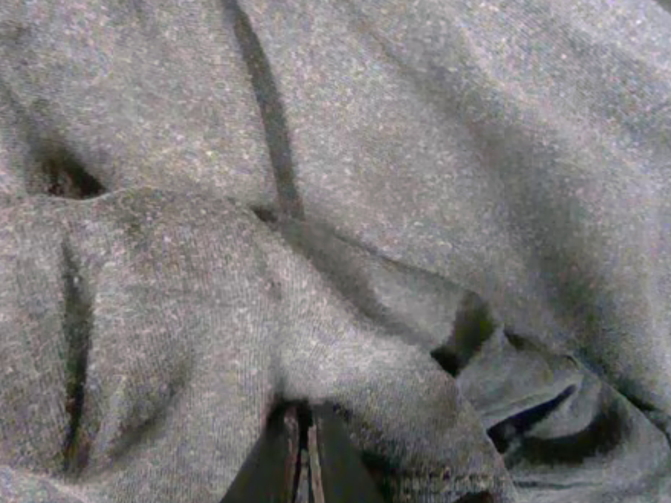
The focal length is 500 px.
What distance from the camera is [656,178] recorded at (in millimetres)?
126

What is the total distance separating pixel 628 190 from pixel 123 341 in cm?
12.2

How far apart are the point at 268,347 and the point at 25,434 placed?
4.8 centimetres

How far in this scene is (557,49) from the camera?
0.12 m

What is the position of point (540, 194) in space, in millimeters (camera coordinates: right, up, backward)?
(49, 14, -123)

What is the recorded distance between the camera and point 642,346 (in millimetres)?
130

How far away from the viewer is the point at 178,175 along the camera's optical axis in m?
0.11

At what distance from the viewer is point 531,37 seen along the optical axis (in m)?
0.12

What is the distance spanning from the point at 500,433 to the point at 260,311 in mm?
70

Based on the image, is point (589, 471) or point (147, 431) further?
point (589, 471)

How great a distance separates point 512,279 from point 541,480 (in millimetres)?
50

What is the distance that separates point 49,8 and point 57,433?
85mm

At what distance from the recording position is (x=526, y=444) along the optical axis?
0.408ft

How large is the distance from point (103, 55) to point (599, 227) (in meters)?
0.12

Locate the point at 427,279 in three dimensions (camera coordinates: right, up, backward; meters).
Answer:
(0.021, -0.007, -0.118)

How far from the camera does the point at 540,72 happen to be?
0.389ft

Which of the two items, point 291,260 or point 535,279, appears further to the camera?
point 535,279

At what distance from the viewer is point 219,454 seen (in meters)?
0.10

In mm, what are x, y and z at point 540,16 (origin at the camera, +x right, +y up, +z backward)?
(47, 54, -115)

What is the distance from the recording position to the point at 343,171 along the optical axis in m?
0.12

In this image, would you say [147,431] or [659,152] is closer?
[147,431]
